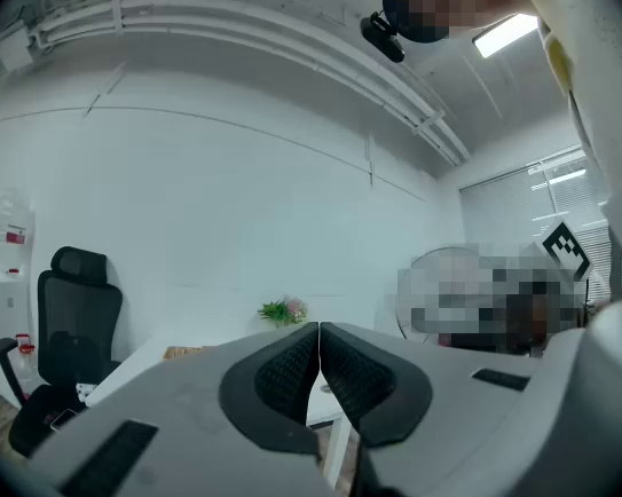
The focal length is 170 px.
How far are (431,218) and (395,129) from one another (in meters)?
1.269

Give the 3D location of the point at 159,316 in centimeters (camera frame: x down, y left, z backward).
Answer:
(37.0, 79.6, -72.0)

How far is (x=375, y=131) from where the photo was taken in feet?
5.417

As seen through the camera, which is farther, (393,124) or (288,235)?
(393,124)

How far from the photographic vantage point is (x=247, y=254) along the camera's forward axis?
96.8cm

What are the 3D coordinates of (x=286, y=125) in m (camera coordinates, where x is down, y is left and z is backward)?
(-0.973, 0.195, -1.175)

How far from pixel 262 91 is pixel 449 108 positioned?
7.640ft

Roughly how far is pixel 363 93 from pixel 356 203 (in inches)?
39.70

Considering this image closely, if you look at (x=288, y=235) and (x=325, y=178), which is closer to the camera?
(x=288, y=235)

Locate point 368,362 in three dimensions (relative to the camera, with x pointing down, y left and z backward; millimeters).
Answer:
(49, -24, -65)

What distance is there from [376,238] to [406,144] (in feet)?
5.172

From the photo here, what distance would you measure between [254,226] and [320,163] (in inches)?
28.52

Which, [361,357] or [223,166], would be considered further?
[223,166]

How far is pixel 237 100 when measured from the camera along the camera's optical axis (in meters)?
1.013

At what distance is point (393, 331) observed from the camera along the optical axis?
1.377 m

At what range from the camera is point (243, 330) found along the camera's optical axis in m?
0.900

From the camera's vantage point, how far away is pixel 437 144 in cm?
158.9

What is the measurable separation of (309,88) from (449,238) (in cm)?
243.0

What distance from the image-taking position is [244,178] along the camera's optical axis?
1004mm

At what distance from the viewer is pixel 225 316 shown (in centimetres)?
87.0

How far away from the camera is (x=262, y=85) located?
3.683ft

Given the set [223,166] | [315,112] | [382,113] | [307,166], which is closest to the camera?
[223,166]

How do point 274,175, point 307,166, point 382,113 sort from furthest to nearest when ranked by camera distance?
1. point 382,113
2. point 307,166
3. point 274,175
